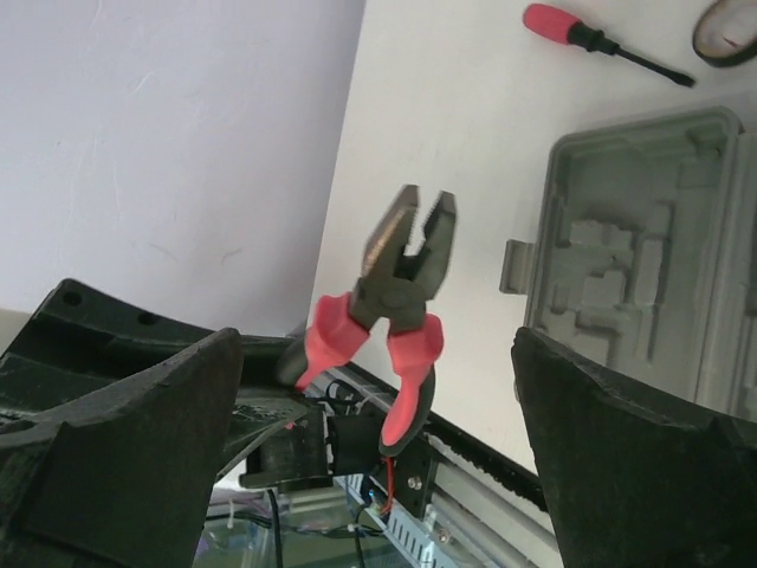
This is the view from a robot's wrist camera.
[request] To line up the gripper with the small screwdriver at x=545, y=20, which way, left or right, should the gripper be moved in the camera's view? Answer in JSON.
[reply] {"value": "right"}
[request] Should the camera pan right to bring the case at x=636, y=275 to the centre of the shot? Answer in JSON.
[reply] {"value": "yes"}
[request] With image x growing to the right, if the target is the small screwdriver at x=545, y=20 and the gripper is at the pliers at x=395, y=284, is the error (target x minus gripper x) negative or positive? Answer in JSON.
[reply] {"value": "positive"}
[request] In a re-render with exponential distance fog, which would show weaker contrast, the small screwdriver at x=545, y=20 or the pliers at x=395, y=284? Answer in JSON.
[reply] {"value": "the small screwdriver"}
